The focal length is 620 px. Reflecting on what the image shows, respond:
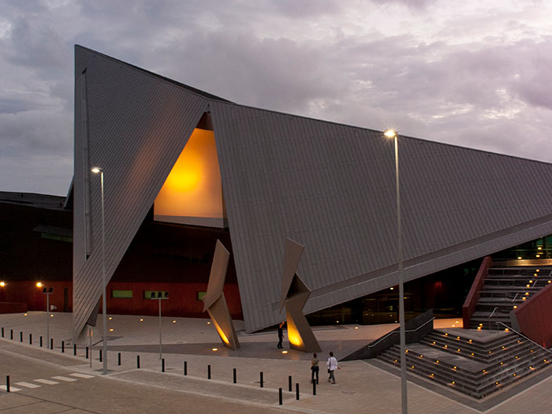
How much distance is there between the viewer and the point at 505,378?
866 inches

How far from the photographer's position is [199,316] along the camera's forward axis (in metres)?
42.9

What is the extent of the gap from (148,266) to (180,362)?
18324 millimetres

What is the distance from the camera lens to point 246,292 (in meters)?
30.0

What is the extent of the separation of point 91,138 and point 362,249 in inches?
833

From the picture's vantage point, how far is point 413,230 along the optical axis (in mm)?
33617

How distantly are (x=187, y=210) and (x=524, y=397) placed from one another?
27.5 meters

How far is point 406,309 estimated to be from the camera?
125ft

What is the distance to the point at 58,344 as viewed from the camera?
3330 centimetres

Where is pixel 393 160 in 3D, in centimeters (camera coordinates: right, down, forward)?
(673, -266, 3541)

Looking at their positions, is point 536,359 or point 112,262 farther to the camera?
point 112,262

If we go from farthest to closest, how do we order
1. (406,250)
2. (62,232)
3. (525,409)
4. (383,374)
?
1. (62,232)
2. (406,250)
3. (383,374)
4. (525,409)

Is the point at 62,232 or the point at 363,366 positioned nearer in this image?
the point at 363,366

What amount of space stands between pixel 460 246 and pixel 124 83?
987 inches

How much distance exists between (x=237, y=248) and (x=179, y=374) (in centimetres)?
828

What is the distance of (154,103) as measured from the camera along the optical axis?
1553 inches

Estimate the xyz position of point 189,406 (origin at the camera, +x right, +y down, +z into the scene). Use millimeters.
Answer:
(-2708, 6273, 19265)

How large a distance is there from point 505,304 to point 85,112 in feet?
102

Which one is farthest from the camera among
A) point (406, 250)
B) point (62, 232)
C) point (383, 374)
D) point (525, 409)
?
point (62, 232)

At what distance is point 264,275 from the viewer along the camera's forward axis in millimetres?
30536

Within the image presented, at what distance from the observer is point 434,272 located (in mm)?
32285

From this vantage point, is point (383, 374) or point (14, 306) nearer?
point (383, 374)

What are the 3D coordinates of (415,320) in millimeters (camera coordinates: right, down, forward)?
(6527, 5299, 28496)
